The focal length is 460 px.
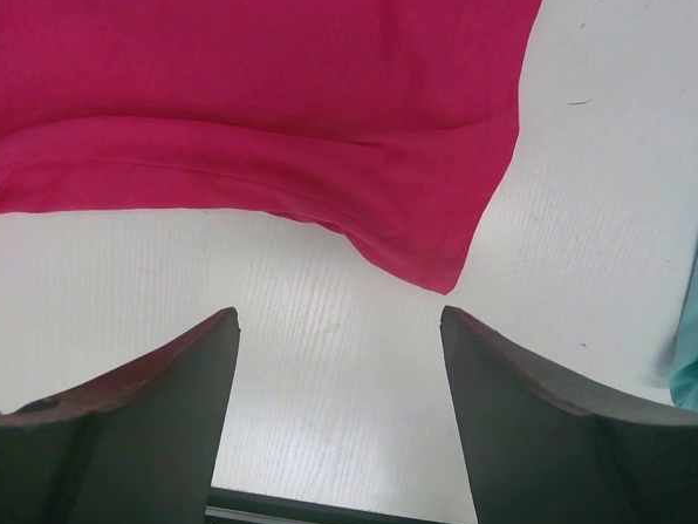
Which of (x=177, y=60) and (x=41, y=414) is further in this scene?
(x=177, y=60)

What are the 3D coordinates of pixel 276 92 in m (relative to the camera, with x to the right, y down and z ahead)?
(-0.045, -0.106, 0.285)

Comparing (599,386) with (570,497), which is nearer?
(570,497)

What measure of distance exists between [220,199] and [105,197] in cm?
7.5

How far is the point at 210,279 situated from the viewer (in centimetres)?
32.1

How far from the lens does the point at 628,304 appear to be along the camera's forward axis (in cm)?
33.6

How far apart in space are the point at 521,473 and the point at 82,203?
307 millimetres

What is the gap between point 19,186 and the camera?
291 mm

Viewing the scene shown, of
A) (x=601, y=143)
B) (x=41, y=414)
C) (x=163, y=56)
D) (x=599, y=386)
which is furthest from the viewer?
(x=601, y=143)

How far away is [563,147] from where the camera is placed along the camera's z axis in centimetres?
30.5

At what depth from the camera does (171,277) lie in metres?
0.319

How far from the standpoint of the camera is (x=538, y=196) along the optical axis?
0.313 meters

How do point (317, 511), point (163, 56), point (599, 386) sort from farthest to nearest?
point (317, 511) → point (163, 56) → point (599, 386)

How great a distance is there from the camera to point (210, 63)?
280mm

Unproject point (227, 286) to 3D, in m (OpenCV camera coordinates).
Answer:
(-0.086, 0.017, 0.323)

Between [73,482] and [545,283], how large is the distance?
1.064 feet

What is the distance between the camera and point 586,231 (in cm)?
32.1

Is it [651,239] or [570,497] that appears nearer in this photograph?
[570,497]

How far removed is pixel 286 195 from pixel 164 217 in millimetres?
87

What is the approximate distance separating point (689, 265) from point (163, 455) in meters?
0.373

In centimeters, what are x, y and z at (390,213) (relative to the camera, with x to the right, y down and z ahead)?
(2.7, -3.1, 30.1)

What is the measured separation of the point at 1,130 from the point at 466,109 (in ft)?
0.956

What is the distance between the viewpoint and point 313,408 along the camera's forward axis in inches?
13.83
